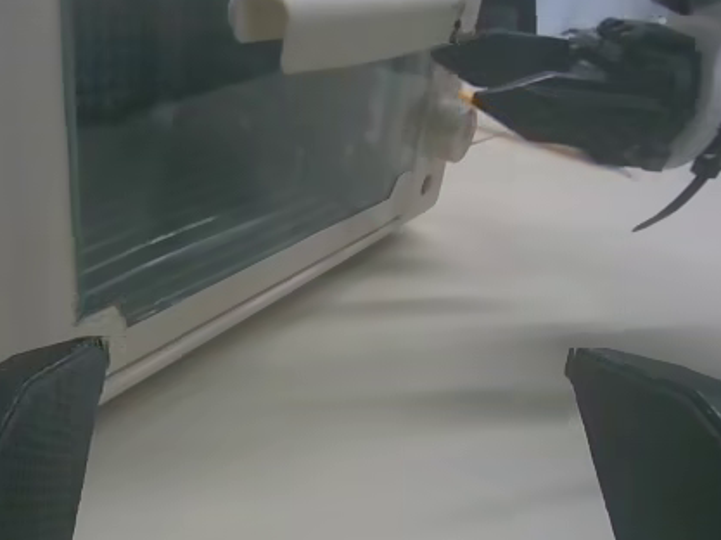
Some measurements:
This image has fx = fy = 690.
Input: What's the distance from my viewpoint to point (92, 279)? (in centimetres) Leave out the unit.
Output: 22.5
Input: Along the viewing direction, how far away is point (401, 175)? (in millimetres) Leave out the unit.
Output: 380
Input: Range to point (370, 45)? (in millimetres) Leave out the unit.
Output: 261
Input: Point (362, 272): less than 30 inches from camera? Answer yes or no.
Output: Yes
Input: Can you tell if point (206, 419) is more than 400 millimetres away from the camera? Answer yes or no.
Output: No
